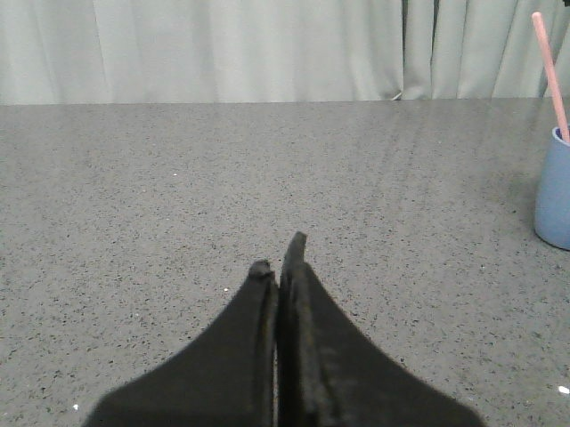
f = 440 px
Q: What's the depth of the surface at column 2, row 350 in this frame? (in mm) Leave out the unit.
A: 315
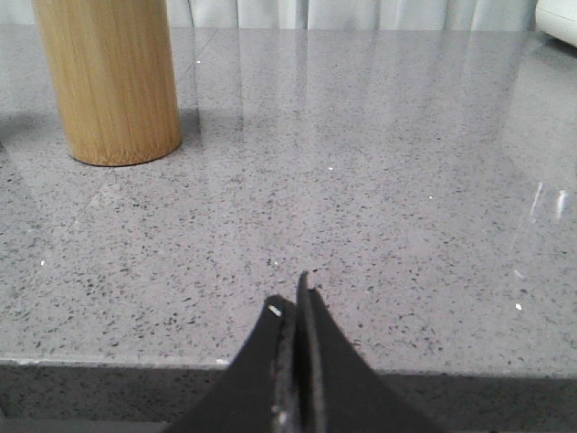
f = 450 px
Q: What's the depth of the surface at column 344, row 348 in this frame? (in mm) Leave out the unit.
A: 86
